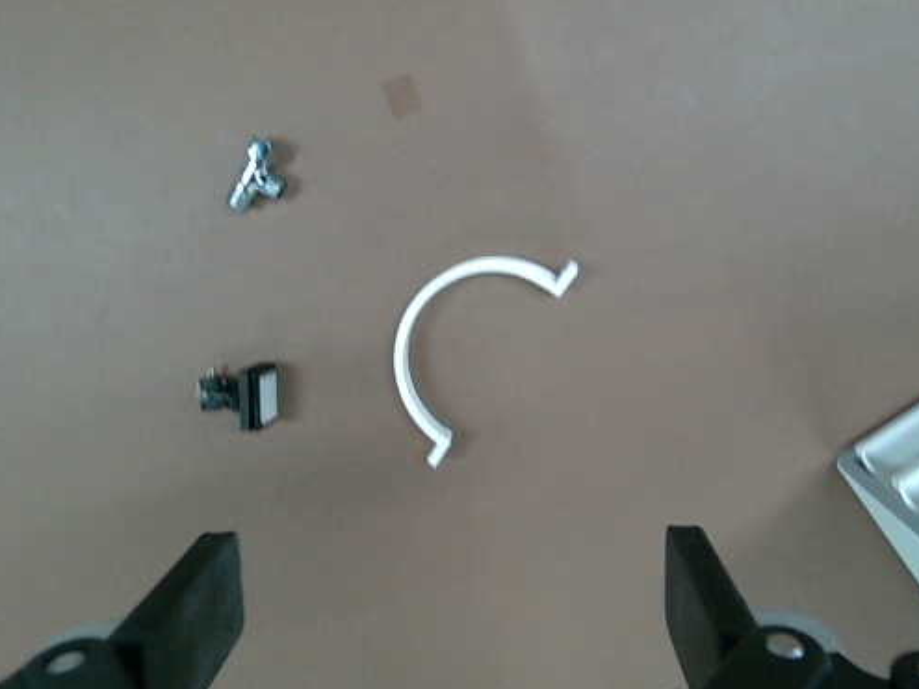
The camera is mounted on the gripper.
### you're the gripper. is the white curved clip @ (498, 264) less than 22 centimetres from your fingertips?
No

